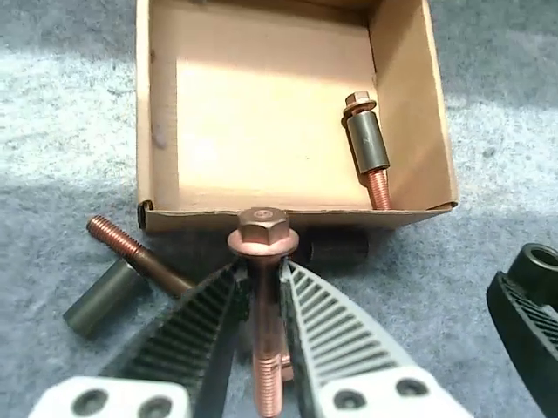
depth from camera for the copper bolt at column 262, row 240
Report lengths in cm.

About 11.8 centimeters.

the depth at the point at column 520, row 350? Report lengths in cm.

About 14.0 centimeters.

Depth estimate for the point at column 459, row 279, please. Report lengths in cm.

About 24.8 centimeters.

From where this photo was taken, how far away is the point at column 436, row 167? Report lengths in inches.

About 8.1 inches.

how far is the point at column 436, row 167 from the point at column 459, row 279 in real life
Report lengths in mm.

About 85 millimeters.

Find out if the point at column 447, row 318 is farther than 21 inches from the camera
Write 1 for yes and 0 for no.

0

